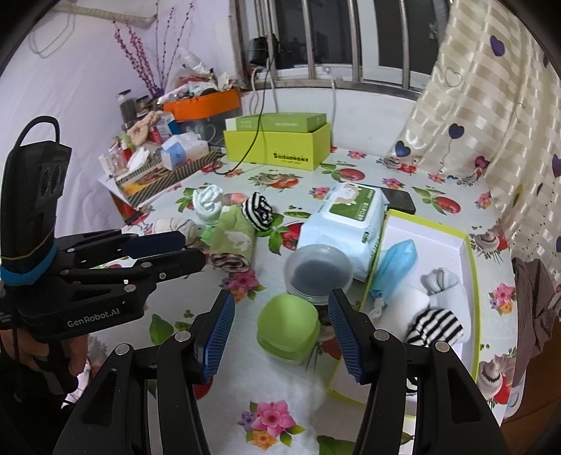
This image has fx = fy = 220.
Quick one: point (293,315) nearer the lens than point (373,89)? Return JSON.
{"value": true}

Estimate the camera's range to point (396,180). Report lengths in cm. Return JSON.
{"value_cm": 45.5}

Give me the depth of point (390,176). Report lengths in cm. Return JSON.
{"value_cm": 46.7}

Checking: how far is point (259,250) from my camera right now, in cm? Return JSON.
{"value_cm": 31.7}

How far off is point (370,375) from whoever took this picture, in cm? Return JSON.
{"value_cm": 6.1}

please estimate depth for point (318,181)
Report lengths in cm. Return JSON.
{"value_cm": 45.9}

